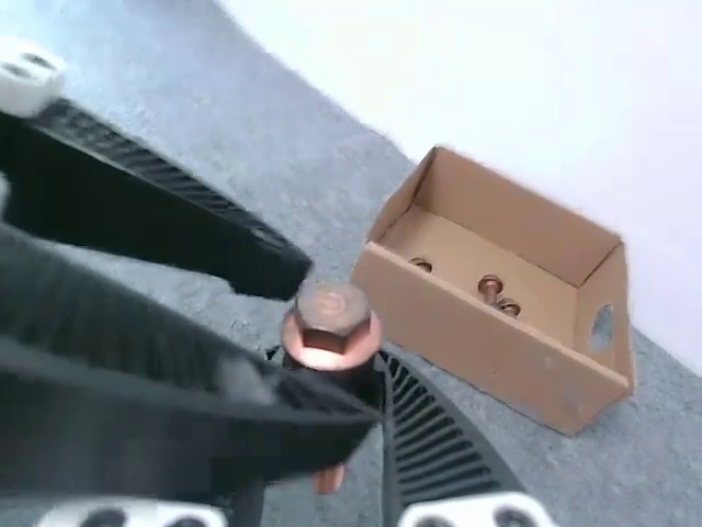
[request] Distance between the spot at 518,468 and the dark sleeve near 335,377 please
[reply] around 250 mm
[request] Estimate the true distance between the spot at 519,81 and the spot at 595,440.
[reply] around 316 mm
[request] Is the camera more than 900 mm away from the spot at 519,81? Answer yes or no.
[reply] no
